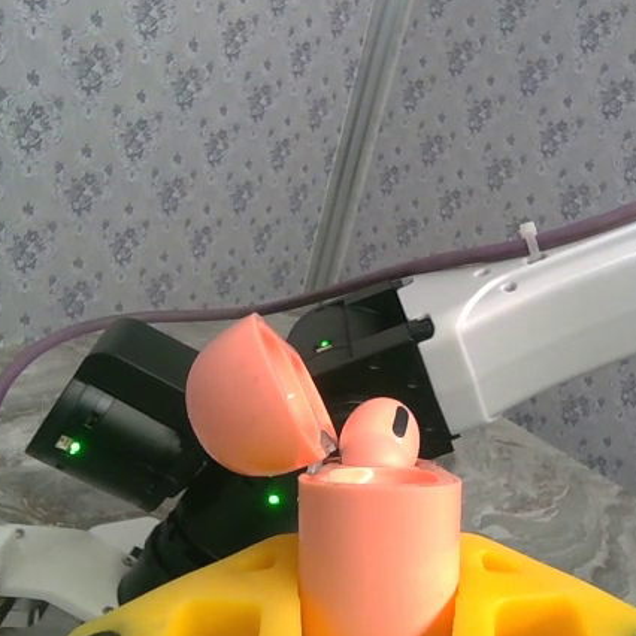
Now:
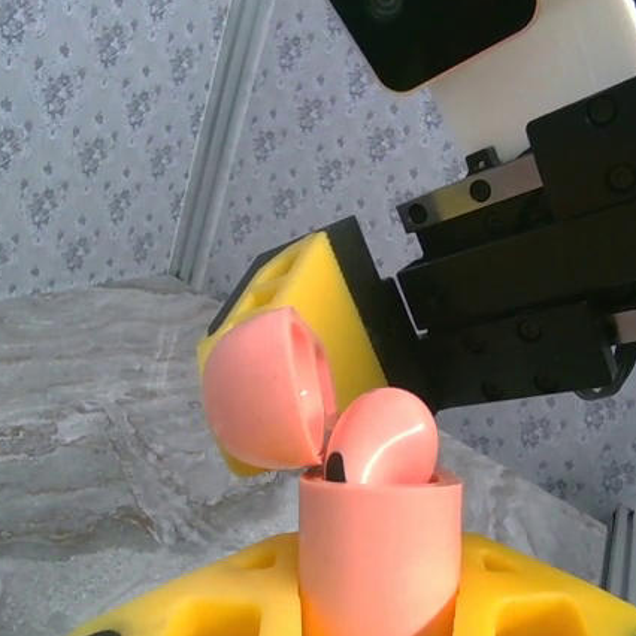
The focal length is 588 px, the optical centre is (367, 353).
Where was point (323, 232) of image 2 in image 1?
moved
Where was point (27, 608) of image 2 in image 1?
hidden
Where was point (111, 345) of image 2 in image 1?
hidden
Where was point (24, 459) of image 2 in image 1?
hidden
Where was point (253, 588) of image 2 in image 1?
on the gripper
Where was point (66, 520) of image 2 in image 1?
hidden
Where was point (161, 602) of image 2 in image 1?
on the gripper
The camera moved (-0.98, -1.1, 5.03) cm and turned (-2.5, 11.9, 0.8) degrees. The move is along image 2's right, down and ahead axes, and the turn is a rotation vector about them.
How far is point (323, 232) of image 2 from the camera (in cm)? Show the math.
Same point in image 1: it moved, so can't triangulate
Depth by eye: about 14.7 cm
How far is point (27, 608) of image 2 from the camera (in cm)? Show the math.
Same point in image 1: hidden, so can't triangulate
Depth by eye: about 36.0 cm
